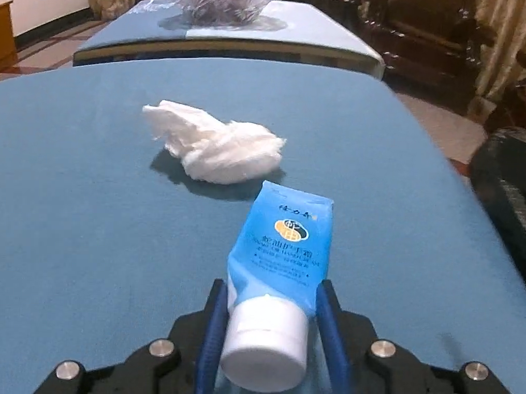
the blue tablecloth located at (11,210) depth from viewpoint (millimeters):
180
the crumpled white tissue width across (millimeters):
45
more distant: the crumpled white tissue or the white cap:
crumpled white tissue
